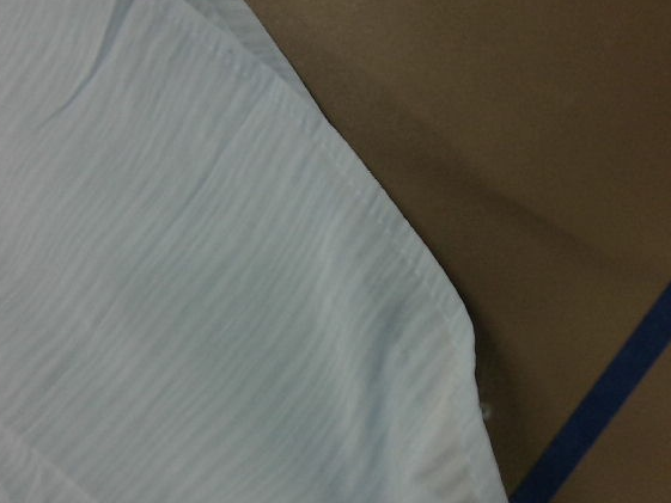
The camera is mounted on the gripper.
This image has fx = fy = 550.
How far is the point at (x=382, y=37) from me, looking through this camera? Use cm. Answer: About 18.2 cm.
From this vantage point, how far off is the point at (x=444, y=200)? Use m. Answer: Depth: 0.178 m.
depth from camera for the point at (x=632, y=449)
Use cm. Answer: Close to 16.6 cm.
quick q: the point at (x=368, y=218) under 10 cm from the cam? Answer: No.
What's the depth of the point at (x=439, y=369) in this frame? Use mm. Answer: About 176 mm.
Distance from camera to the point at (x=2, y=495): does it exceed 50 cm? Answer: No.
